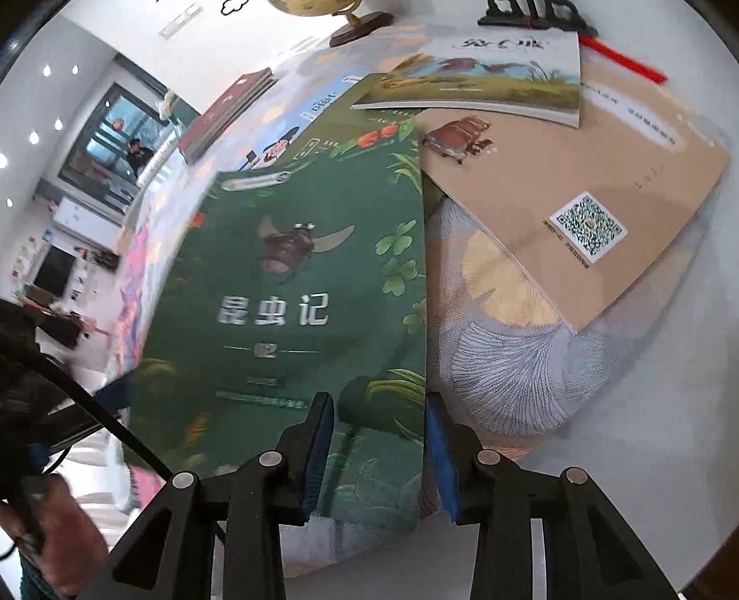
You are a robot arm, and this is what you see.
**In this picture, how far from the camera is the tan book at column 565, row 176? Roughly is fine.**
0.11m

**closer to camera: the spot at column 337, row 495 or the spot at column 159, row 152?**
The spot at column 337, row 495

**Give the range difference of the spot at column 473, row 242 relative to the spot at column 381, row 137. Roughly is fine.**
-0.04m

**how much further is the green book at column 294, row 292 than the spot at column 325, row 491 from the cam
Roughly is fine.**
0.04m

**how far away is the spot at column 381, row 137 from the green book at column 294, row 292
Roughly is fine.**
0.11m

